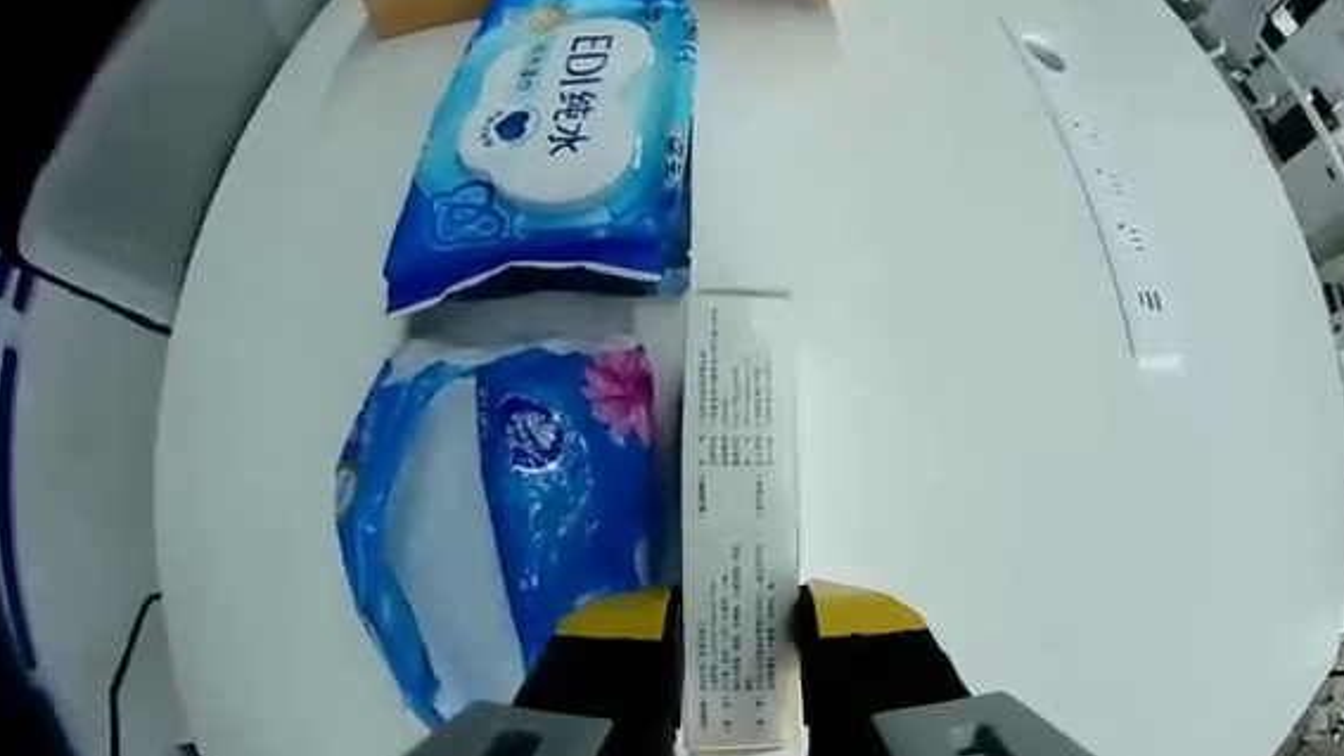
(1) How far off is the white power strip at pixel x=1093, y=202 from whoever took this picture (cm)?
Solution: 24.1cm
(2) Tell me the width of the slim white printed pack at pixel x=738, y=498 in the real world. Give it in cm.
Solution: 2.7cm
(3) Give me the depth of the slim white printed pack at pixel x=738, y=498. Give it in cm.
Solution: 11.3cm
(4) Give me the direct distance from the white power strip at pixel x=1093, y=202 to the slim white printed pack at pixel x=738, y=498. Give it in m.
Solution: 0.287m
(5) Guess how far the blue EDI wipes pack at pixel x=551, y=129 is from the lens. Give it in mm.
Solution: 163mm
